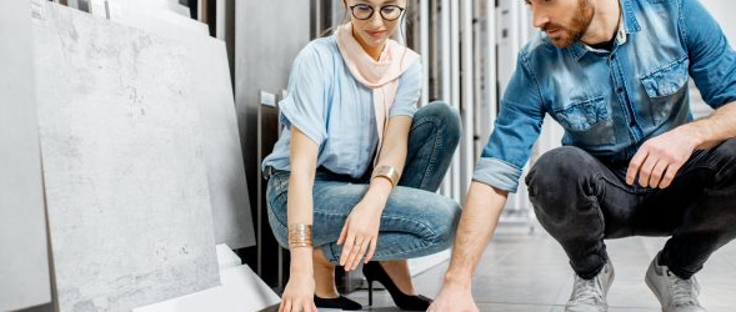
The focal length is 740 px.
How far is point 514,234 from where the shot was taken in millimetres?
4498

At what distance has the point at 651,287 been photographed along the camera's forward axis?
5.74ft

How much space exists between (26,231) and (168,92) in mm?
536

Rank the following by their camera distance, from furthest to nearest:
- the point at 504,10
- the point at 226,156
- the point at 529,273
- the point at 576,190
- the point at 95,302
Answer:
the point at 504,10 → the point at 529,273 → the point at 226,156 → the point at 576,190 → the point at 95,302

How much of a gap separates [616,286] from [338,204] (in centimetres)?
102

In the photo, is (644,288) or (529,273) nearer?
(644,288)

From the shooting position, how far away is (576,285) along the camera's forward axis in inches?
68.0

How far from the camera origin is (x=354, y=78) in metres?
1.78

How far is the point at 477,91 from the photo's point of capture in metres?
4.29

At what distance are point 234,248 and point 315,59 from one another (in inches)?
20.9

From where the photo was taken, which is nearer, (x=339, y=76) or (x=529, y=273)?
(x=339, y=76)

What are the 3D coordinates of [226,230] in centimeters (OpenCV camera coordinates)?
(-35, 19, 185)

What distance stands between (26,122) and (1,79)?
8 centimetres

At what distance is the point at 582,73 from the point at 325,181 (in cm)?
65

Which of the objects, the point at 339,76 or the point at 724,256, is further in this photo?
the point at 724,256

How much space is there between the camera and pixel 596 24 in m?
1.61

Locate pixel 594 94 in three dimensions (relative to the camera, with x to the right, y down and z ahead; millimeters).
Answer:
(493, -135, 1627)

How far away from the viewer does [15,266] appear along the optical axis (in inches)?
43.5

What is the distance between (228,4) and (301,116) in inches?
20.8

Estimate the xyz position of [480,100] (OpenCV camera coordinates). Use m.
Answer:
(0.68, -0.34, 4.50)

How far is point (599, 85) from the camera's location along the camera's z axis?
1627mm

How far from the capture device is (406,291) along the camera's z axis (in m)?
1.88

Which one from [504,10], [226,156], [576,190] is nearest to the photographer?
[576,190]
